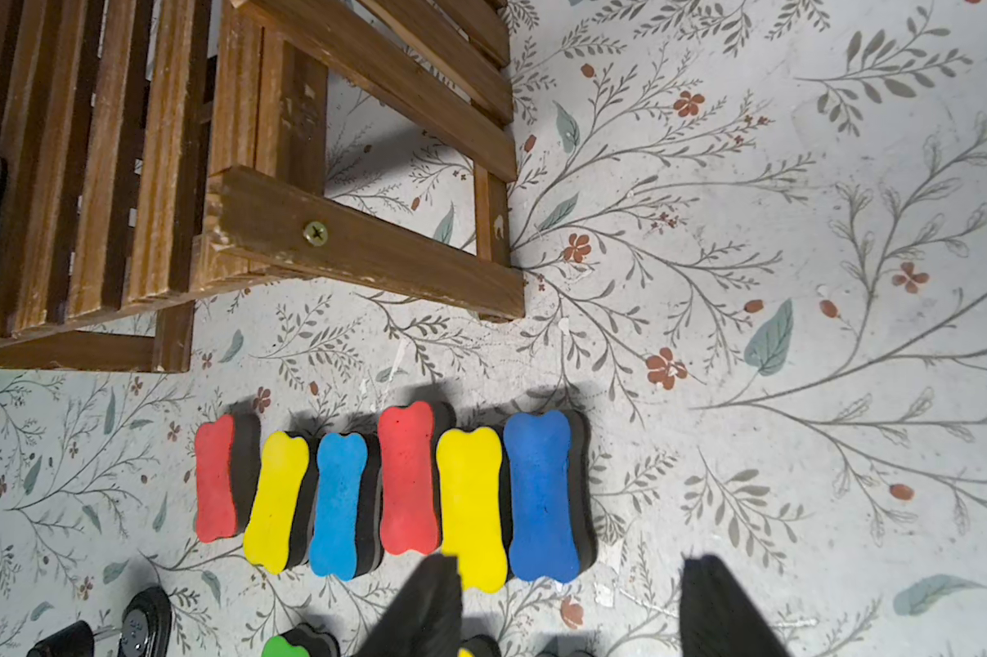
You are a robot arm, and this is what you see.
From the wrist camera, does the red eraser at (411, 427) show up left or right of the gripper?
Left.
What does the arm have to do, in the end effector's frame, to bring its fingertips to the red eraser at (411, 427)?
Left by 0.089 metres, then down by 0.115 metres, then forward by 0.166 metres.
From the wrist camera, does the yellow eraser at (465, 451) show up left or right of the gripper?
Left.
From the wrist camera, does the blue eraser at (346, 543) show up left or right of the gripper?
Left.
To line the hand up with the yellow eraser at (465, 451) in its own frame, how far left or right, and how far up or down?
Left by 0.057 metres, then down by 0.114 metres.
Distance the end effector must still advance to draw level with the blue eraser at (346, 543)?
About 0.143 metres.
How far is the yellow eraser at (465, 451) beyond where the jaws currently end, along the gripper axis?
About 0.149 metres.
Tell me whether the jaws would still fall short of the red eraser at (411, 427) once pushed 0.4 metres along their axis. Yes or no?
No.
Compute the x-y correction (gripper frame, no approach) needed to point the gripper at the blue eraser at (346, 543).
Left by 0.126 metres, then down by 0.171 metres.
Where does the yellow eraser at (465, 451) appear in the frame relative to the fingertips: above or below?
Above.
